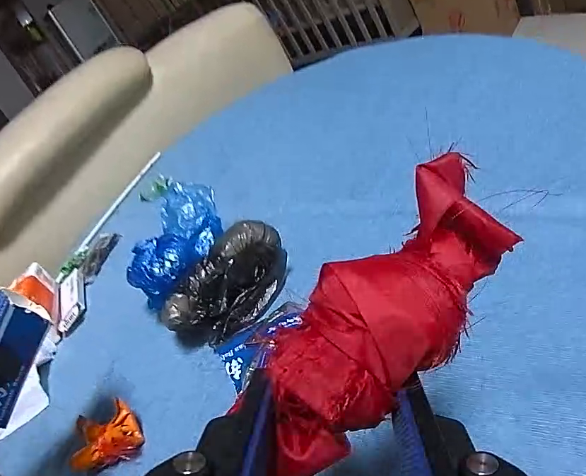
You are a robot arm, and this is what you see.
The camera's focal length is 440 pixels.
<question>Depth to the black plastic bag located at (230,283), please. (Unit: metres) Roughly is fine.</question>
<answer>0.34 metres</answer>
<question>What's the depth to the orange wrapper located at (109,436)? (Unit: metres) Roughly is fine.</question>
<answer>0.29 metres</answer>
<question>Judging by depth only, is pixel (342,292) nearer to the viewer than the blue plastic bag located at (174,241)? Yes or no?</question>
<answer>yes</answer>
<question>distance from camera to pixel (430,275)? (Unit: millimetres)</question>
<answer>112 millimetres</answer>
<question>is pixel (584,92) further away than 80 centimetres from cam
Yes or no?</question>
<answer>no</answer>
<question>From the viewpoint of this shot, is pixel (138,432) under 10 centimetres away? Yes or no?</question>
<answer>no</answer>
